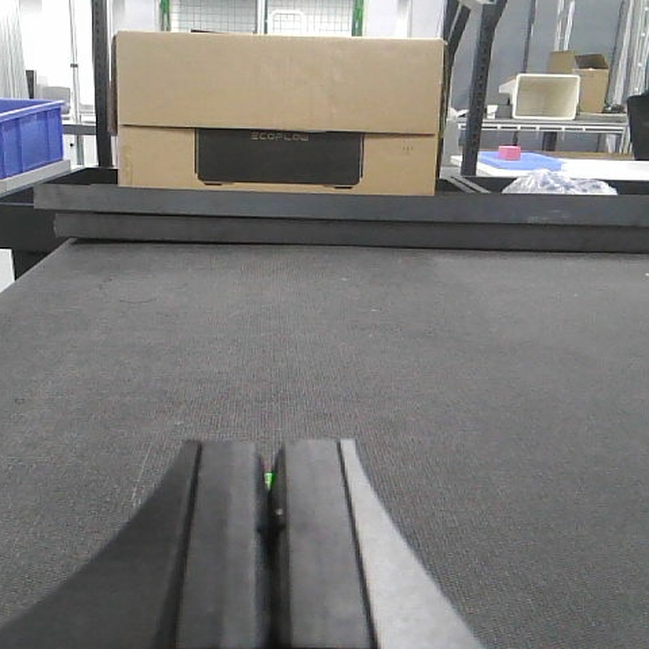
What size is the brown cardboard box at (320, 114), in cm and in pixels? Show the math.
Actual size ≈ 46.1 cm
Opposite edges: (118, 109), (438, 117)
Size in the image = √((438 - 118)² + (117 - 109)²) = 320 px
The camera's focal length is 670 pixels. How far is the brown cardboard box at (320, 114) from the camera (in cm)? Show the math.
Depth = focal length · actual size / size in the image = 670 · 46.1 / 320 = 96.5 cm
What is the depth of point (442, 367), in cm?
57.9
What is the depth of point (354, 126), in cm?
95.2
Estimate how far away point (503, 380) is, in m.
0.558
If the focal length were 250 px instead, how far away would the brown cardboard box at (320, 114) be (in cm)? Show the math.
Depth = focal length · actual size / size in the image = 250 · 46.1 / 320 = 36.0 cm
